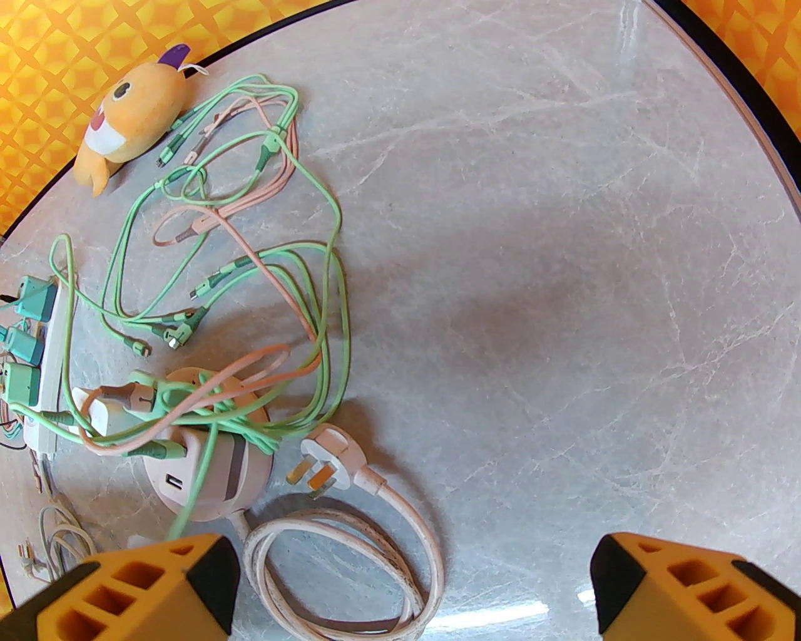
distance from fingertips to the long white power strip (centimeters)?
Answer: 43.4
